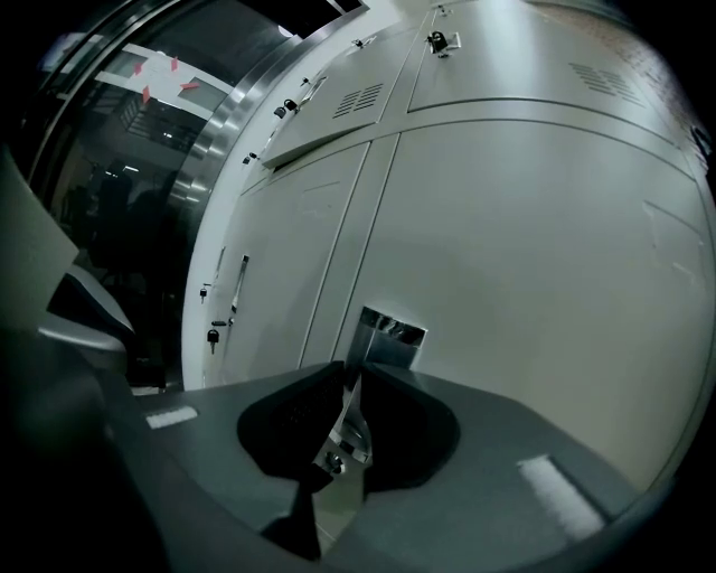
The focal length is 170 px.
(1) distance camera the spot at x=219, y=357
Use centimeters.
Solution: 30.7
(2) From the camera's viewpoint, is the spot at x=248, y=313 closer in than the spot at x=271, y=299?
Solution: no
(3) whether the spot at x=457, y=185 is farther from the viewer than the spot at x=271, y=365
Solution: no
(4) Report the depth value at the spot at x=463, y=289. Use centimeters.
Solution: 7.8
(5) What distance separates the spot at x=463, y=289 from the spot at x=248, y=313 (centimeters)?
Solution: 26.3
